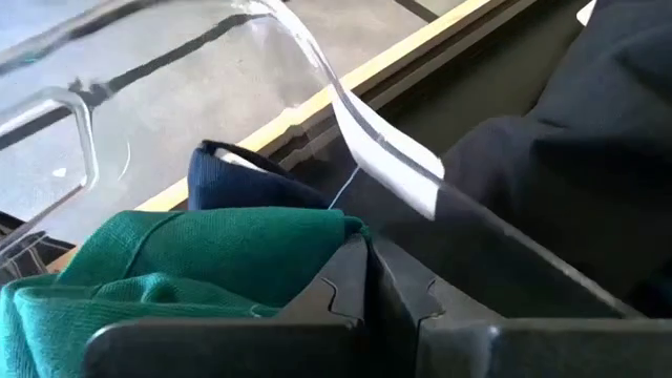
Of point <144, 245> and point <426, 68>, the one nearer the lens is point <144, 245>.
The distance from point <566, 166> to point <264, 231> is 114 millimetres.
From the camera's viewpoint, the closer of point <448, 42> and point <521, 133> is point <521, 133>.
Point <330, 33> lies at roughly 1477 millimetres from the camera.
